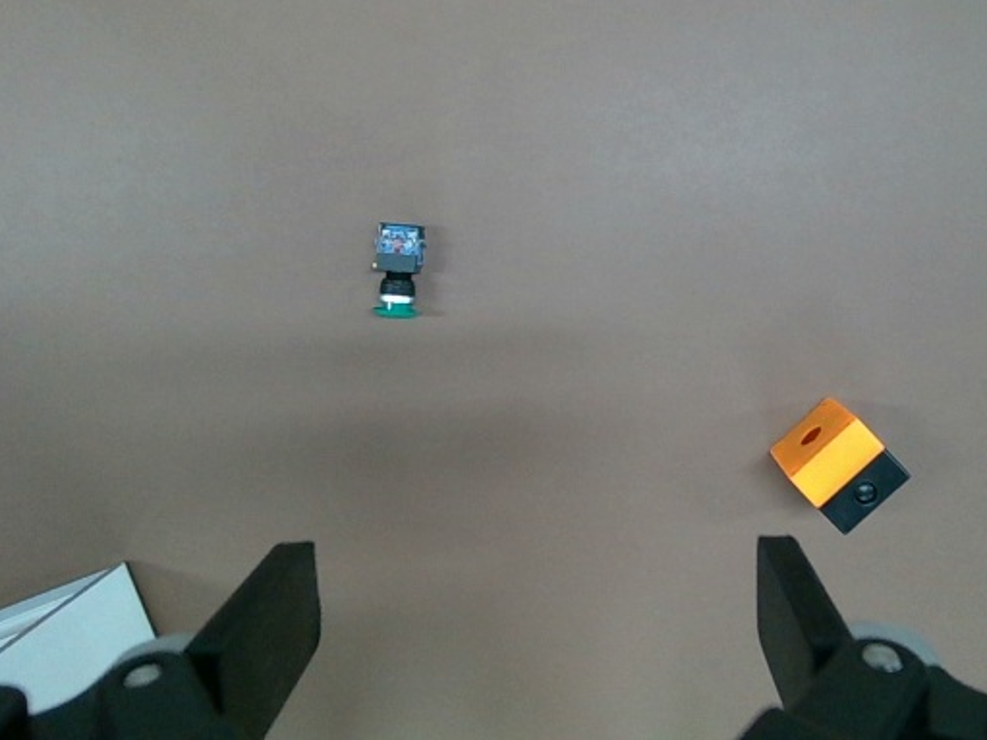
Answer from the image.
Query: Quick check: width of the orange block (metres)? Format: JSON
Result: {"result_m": 0.071}
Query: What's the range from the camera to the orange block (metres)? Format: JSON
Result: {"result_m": 0.582}
